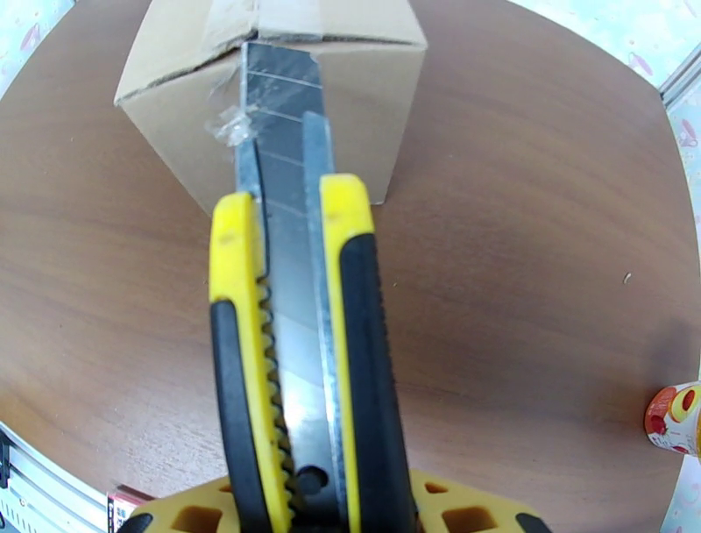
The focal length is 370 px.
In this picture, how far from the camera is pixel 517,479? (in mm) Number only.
236
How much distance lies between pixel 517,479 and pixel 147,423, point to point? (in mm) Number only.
291
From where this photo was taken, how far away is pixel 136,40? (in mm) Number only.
116
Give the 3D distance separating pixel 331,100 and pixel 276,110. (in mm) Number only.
93
